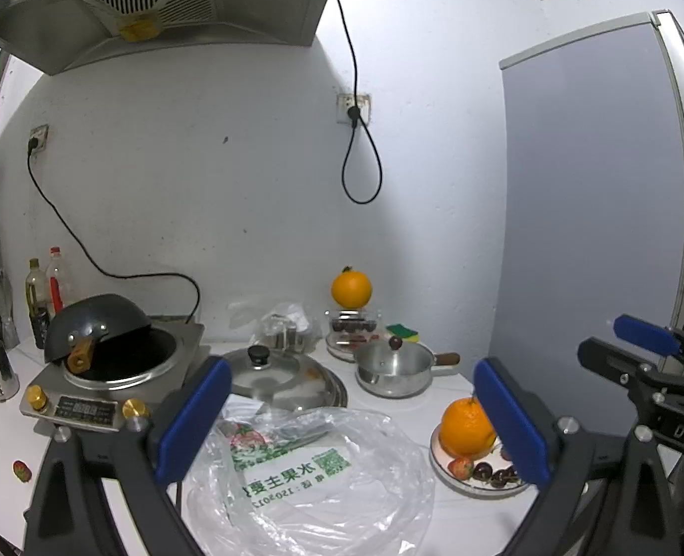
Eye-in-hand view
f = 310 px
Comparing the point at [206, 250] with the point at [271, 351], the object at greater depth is the point at [206, 250].
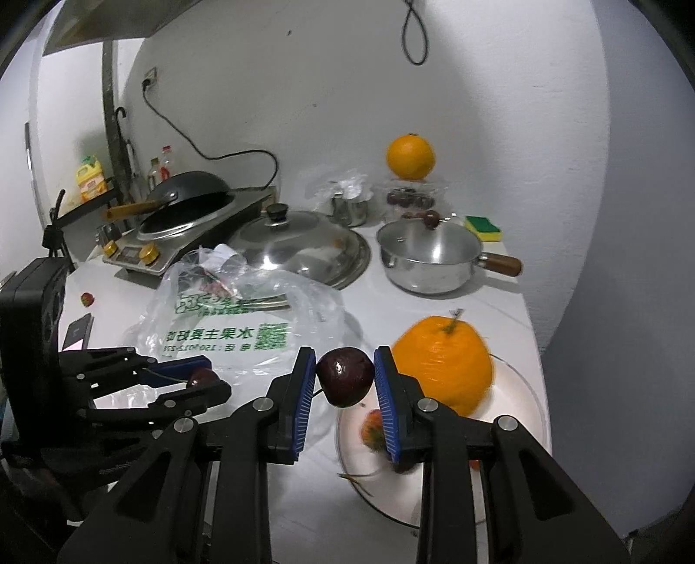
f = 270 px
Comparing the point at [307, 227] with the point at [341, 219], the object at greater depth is the point at [341, 219].
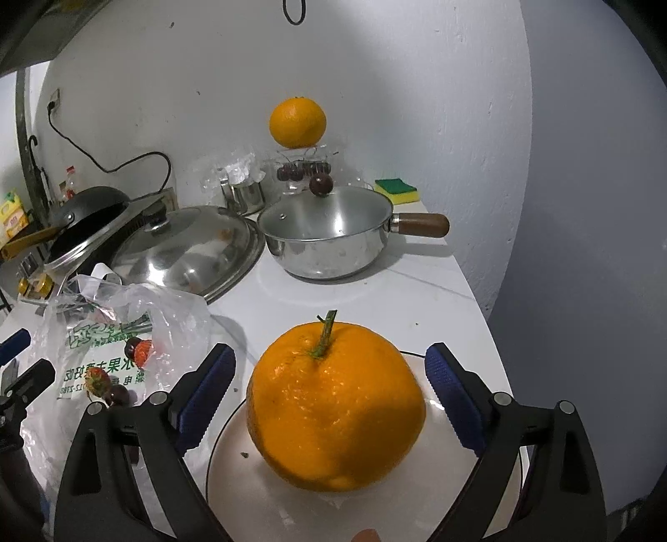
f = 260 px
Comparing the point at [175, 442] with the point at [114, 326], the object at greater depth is the point at [114, 326].
